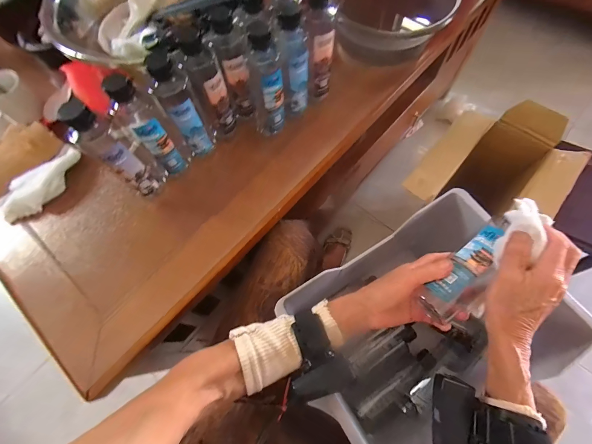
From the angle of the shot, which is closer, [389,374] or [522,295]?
[522,295]

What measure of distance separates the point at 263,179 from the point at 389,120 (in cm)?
42.5

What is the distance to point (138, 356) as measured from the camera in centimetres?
40.2

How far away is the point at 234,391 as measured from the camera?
31.7cm

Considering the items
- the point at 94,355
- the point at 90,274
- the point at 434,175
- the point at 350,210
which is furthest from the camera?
the point at 350,210

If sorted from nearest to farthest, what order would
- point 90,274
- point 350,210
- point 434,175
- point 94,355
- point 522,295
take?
point 522,295
point 94,355
point 90,274
point 434,175
point 350,210

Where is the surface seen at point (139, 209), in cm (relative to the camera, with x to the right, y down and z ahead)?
(-26.6, -2.1, 48.7)

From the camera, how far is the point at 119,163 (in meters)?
0.39

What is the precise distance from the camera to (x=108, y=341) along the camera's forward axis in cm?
40.2

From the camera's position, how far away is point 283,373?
0.34 m

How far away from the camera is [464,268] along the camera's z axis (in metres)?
0.33

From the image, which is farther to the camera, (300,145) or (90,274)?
(300,145)

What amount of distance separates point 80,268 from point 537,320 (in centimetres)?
59.6

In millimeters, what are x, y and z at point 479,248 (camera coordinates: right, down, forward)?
(215, 31, 337)

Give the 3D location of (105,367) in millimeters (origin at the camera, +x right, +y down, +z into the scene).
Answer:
(-258, 197, 390)

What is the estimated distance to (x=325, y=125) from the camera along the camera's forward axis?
1.827 ft

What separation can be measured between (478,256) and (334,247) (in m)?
0.55

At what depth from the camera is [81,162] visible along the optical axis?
0.51 meters

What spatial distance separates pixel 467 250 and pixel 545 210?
11.83 inches

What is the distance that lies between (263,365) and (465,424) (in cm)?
20.8

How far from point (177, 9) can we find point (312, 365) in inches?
23.59

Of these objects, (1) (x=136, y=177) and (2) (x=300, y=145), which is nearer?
(1) (x=136, y=177)

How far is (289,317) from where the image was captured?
1.153 ft
